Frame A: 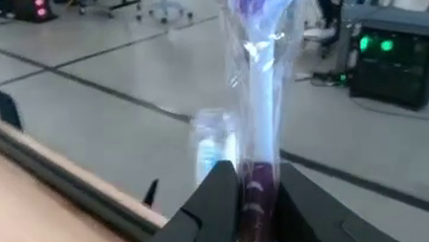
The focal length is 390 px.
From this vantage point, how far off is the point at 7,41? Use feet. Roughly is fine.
Around 13 ft
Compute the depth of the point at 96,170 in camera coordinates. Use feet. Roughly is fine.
Around 6 ft
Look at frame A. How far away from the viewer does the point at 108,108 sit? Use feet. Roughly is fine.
Around 8 ft
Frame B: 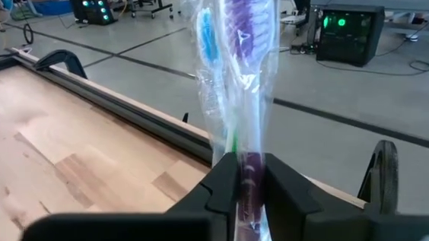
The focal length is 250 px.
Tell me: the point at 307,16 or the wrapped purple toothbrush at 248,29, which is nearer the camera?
The wrapped purple toothbrush at 248,29
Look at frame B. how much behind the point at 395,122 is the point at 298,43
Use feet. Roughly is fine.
Around 4 ft
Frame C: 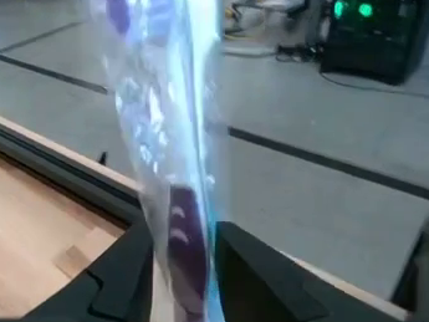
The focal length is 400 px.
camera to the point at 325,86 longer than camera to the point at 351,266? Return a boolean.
True
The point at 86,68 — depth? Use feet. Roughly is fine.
Around 9 ft
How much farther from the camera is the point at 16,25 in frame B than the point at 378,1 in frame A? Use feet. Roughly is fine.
6 ft
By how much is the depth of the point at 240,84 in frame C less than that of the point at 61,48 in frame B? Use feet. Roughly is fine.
3 ft
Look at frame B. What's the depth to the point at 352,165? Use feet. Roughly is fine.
Around 4 ft
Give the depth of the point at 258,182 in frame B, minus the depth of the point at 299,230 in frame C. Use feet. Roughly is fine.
-5 ft
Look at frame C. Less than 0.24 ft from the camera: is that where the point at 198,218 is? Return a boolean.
False
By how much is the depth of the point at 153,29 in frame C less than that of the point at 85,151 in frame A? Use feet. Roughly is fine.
6 ft
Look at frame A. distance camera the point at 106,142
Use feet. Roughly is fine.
Around 7 ft
